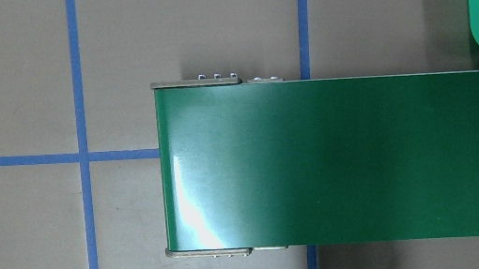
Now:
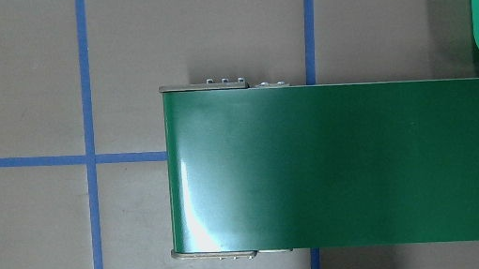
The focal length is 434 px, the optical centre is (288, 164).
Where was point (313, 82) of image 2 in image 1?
[307, 76]
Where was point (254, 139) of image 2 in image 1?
[248, 135]
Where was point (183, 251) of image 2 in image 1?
[177, 249]
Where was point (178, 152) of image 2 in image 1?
[171, 149]
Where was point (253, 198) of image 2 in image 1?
[247, 195]
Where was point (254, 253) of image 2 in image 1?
[249, 250]
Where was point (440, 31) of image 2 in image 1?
[437, 23]
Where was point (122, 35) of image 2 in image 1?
[113, 31]
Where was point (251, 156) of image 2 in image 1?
[244, 152]
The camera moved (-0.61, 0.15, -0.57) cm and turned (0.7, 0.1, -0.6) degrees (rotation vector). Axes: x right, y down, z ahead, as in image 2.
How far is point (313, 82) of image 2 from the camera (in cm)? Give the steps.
Match in image 1: (307, 76)
Lens distortion: small
Corrected for the turn = (307, 76) rotated by (-0.7, -0.1, 0.6) degrees = (307, 82)
Parallax in x = 307 − 313 = -6 px, too small to triangulate
Estimated depth ≈ 45.9 cm
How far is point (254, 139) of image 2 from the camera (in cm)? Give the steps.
Match in image 1: (248, 135)
Lens distortion: small
Corrected for the turn = (248, 135) rotated by (-0.7, -0.1, 0.6) degrees = (248, 140)
Parallax in x = 248 − 254 = -6 px, too small to triangulate
Estimated depth ≈ 39.4 cm
